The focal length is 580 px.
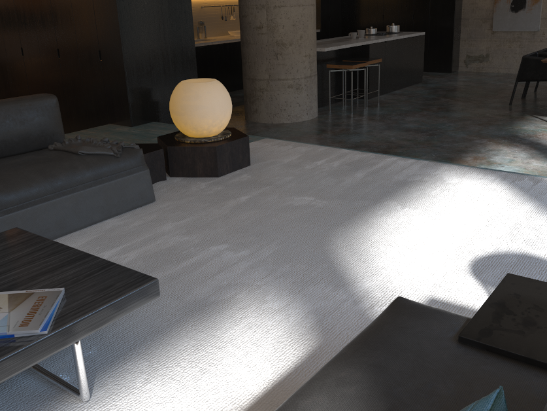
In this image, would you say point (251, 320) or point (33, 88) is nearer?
point (251, 320)

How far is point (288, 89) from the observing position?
7917 mm

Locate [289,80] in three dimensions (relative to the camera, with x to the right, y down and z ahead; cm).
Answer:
(22, -171, 788)

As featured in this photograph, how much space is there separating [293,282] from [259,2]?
5826mm

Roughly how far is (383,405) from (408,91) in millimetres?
9592

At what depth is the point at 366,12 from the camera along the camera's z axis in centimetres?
1307

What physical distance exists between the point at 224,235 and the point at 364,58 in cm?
672

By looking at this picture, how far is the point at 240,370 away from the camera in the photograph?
201 cm

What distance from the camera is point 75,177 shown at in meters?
3.24

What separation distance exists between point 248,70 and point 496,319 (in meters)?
6.93

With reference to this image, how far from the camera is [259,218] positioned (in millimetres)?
3346

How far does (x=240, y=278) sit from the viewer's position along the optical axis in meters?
2.66

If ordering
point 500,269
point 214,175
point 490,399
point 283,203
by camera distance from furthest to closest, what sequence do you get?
point 214,175, point 283,203, point 500,269, point 490,399

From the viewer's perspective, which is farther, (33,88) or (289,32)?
(289,32)

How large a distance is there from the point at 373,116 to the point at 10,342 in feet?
23.5

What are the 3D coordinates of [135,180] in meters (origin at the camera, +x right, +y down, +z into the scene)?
(-0.84, -0.15, 3.56)

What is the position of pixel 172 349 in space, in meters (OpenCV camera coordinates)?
(-0.37, 0.52, 2.15)

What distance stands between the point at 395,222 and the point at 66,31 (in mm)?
4568

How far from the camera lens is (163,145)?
4269 mm

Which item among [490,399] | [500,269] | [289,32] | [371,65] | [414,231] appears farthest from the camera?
[371,65]

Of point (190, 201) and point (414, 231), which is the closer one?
point (414, 231)

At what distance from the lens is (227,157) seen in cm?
419

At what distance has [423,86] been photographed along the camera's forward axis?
35.0ft
